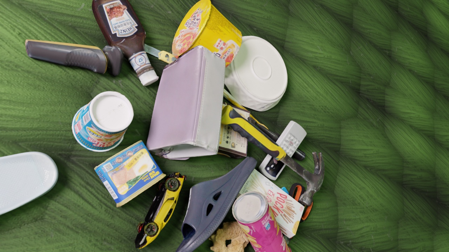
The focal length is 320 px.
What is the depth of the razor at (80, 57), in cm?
60.4
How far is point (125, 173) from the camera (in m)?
0.569
